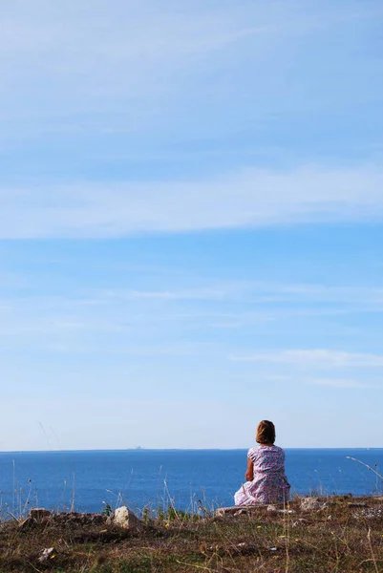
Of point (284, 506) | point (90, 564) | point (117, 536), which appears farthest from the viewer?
point (284, 506)

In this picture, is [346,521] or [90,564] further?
[346,521]

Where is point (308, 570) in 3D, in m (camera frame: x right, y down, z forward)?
(1.00, 2.44, 6.80)

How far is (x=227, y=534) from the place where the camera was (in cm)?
856

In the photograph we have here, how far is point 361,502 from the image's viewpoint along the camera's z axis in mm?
11328

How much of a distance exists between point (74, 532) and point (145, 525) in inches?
32.2

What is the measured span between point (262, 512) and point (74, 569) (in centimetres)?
398

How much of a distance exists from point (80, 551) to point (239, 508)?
372cm

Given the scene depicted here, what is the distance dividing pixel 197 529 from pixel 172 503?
3059 millimetres

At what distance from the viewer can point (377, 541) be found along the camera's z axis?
26.3 feet

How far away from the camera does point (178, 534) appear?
8711mm

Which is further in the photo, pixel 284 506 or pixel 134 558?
pixel 284 506

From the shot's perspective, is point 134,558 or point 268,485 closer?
point 134,558

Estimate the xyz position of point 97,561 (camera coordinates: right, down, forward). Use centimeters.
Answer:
(-80, 234, 675)

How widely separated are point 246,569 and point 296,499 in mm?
5410

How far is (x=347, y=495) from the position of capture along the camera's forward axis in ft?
41.2

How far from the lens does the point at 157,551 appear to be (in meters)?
7.46

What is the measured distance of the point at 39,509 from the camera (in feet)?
31.3

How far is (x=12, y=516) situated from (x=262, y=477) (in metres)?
4.06

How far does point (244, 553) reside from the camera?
752cm

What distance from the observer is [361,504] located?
35.5ft

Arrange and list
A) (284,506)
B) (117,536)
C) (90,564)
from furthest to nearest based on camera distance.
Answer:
(284,506) > (117,536) > (90,564)

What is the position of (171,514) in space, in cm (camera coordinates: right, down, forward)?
(-29, 330, 1148)
